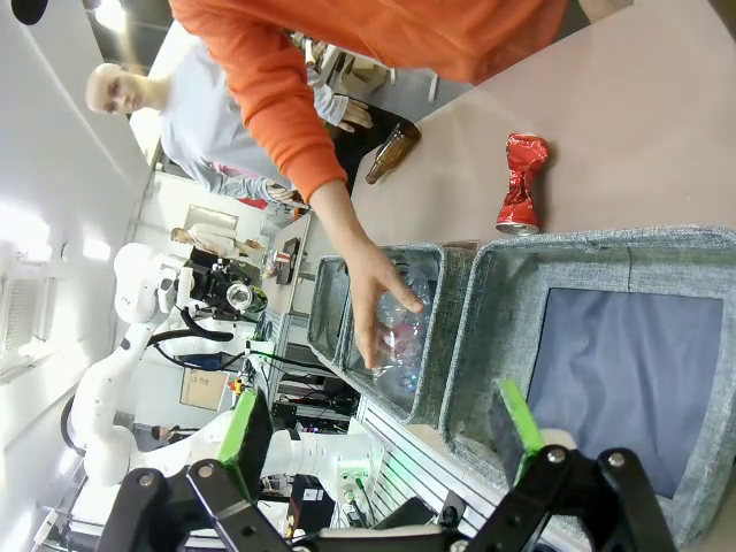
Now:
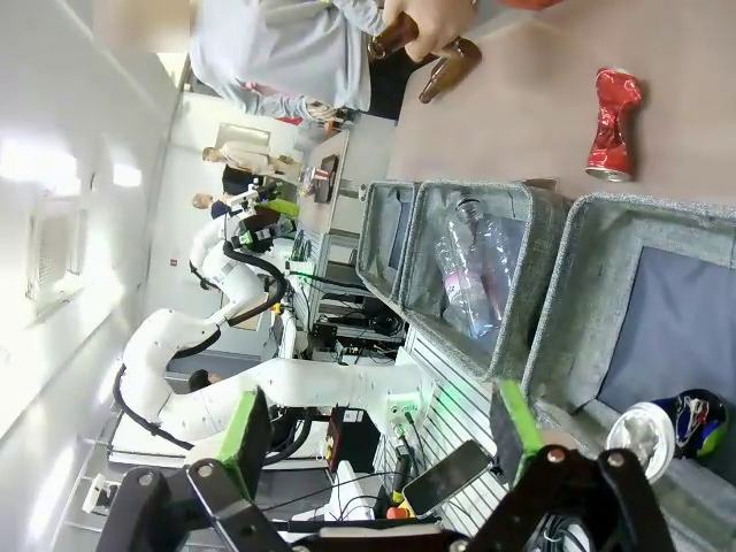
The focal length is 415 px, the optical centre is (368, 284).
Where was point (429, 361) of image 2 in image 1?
[379, 429]
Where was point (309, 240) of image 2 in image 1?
[271, 321]
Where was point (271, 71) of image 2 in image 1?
[233, 152]
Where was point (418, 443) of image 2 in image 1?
[369, 508]
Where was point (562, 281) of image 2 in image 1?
[471, 323]
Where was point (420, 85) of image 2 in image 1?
[367, 168]
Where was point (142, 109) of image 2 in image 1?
[114, 184]
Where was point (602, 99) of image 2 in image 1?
[511, 161]
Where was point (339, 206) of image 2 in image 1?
[300, 289]
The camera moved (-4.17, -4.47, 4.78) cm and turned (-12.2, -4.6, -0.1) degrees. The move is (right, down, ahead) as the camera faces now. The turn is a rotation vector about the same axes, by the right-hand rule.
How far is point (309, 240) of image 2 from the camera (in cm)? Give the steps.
Match in image 1: (271, 321)
Lens distortion: small
Without the rotation = (271, 321) rotated by (12.2, 4.6, 0.1) degrees = (305, 232)
Disparity in y = 232 - 240 = -8 px, too small to triangulate
Depth ≈ 264.6 cm
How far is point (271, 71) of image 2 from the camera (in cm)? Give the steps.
Match in image 1: (233, 152)
Lens distortion: too large to triangulate
Depth ≈ 98.0 cm
